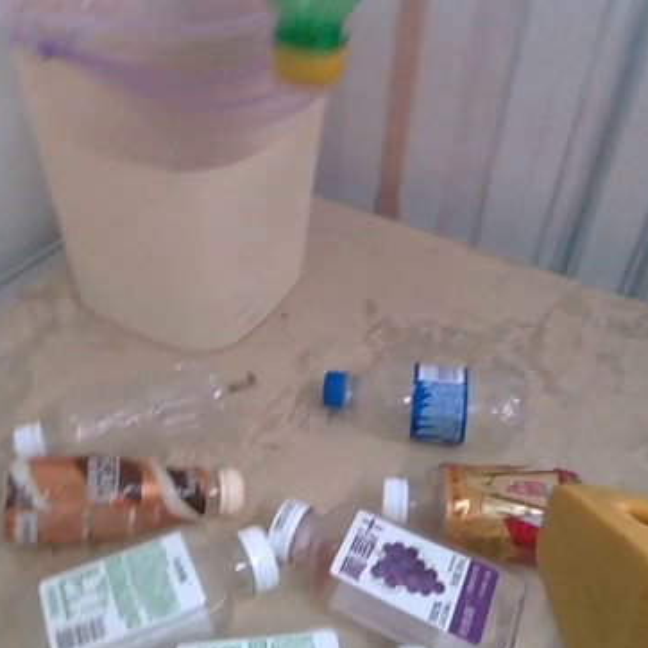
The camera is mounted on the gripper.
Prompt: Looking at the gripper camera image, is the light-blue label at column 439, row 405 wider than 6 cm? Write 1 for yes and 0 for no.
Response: 0

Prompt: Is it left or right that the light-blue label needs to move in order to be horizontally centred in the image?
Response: left

